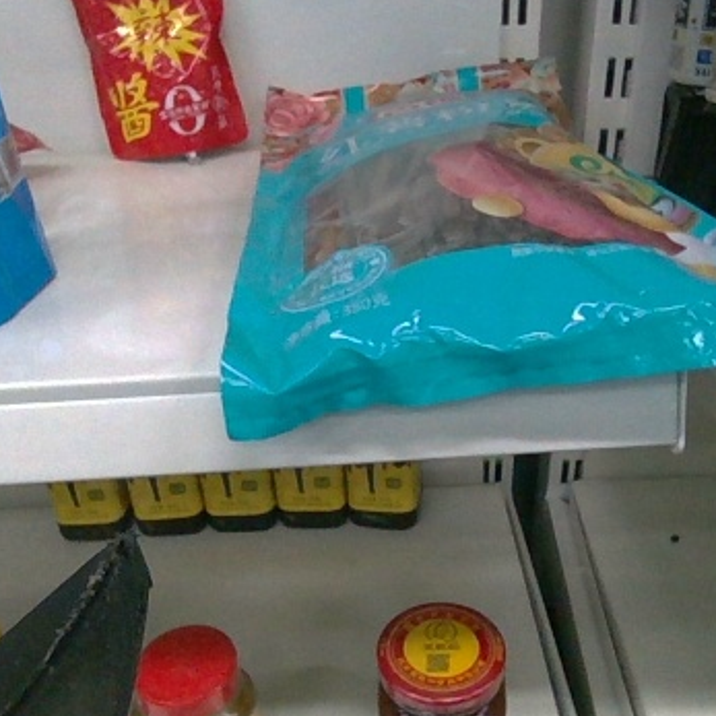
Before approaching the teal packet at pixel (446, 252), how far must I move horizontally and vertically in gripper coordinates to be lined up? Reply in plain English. Go 0.6 cm right and 3.7 cm down.
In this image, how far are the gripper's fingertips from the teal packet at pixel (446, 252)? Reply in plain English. I'd put it at 20.5 cm.
